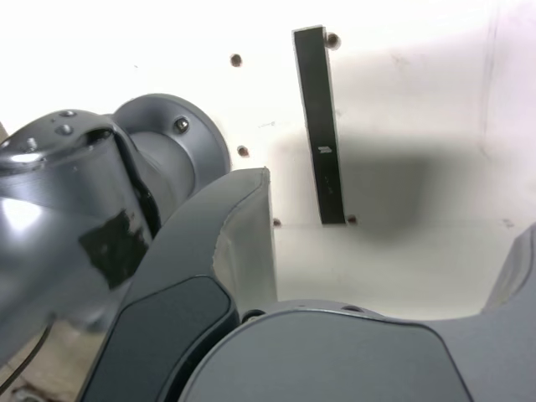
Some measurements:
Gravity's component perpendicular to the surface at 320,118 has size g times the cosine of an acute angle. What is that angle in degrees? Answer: 0 deg
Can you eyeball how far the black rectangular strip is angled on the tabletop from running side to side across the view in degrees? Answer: 78 deg
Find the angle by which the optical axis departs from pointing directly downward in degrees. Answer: 35 deg
